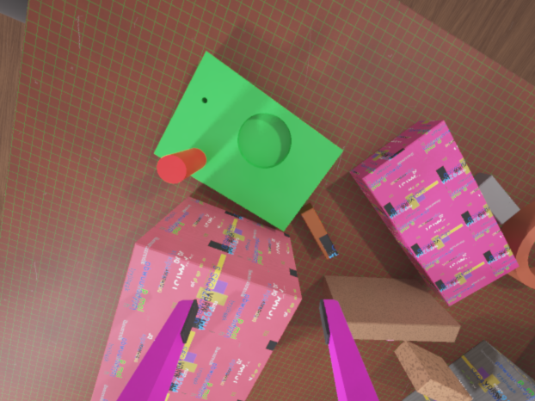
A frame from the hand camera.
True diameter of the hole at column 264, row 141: 4.8 cm
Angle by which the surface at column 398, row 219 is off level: 0°
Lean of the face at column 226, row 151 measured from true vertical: 90°
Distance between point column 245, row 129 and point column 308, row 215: 10.2 cm
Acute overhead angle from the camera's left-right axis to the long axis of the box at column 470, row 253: 51°
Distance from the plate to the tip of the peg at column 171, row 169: 5.3 cm
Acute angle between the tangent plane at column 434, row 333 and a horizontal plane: 0°
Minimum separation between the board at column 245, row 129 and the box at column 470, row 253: 2.4 cm
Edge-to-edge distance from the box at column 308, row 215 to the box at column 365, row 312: 3.1 cm
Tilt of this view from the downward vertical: 18°
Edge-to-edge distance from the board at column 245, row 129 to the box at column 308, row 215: 0.4 cm
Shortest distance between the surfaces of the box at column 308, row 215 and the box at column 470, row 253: 5.0 cm
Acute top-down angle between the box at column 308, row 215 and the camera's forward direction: 30°
